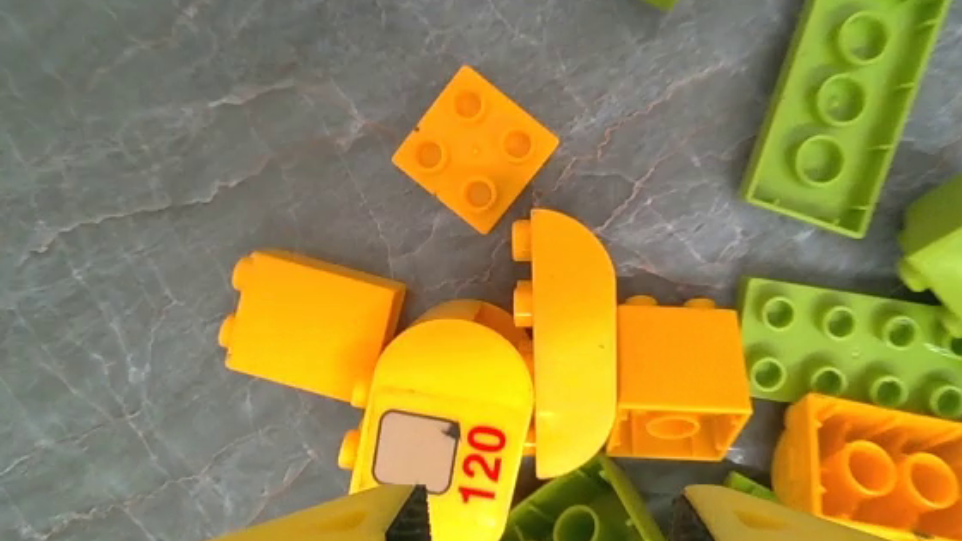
Question: Hit the orange square brick located at column 684, row 406 sideways toward the farthest side edge of the frame. Which way is that, left or right?
Answer: Left

Question: Taking x to grow rightward, would the offset dx = x_object - x_centre for the orange square brick located at column 684, row 406 be negative or positive?
Answer: Positive

